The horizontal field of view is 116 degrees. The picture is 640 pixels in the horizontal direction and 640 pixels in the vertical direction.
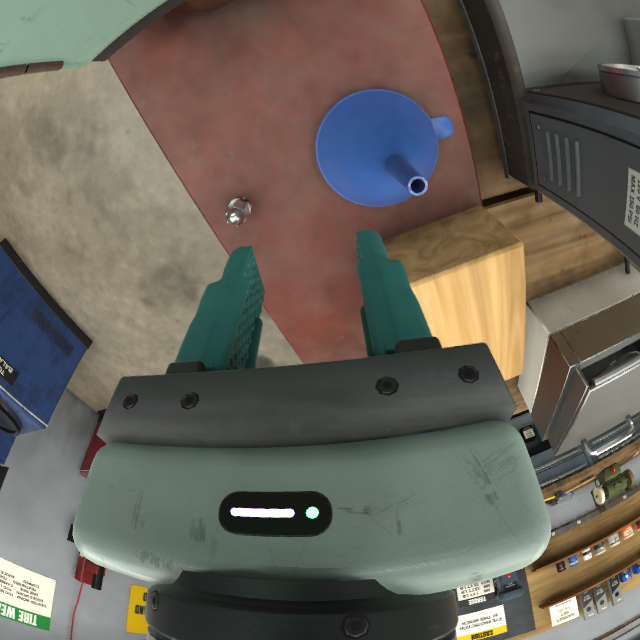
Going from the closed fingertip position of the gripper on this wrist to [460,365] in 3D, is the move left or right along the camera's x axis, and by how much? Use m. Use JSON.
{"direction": "right", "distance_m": 0.036}

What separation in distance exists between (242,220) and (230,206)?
0.80 inches

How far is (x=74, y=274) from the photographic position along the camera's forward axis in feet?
4.481

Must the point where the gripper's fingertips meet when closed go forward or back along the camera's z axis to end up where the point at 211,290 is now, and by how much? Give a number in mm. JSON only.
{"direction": "back", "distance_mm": 34}

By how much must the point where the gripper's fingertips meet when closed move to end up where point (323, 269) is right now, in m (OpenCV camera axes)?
(0.010, -0.028, 0.194)

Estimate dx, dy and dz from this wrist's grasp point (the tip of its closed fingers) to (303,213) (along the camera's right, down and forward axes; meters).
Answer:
(-0.010, -0.078, 0.151)

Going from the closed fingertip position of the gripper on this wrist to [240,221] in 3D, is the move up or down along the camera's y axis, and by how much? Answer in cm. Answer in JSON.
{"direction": "up", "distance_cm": 6.2}

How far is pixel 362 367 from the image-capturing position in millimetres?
67

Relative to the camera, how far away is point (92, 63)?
719mm

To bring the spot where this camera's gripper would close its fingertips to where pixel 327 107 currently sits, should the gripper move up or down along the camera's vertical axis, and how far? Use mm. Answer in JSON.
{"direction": "up", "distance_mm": 159}

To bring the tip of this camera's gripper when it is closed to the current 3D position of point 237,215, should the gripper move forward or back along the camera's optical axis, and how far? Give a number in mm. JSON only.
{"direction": "forward", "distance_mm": 117}

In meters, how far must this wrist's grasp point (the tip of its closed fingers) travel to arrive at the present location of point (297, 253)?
0.186

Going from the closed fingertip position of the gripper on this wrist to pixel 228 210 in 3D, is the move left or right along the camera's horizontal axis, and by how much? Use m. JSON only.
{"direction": "left", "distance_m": 0.078}

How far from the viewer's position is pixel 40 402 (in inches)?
46.89

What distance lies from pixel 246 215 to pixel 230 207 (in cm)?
1.7

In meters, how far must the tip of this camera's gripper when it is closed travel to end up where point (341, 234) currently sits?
0.180

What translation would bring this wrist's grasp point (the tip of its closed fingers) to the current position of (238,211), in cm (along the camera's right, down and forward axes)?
(-6.8, -7.1, 11.7)

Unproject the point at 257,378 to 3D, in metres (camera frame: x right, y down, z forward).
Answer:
(-0.014, 0.013, 0.068)

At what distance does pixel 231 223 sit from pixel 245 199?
0.109 ft

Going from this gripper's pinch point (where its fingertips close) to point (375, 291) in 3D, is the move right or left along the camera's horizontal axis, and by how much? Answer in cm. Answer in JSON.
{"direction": "right", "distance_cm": 2.4}
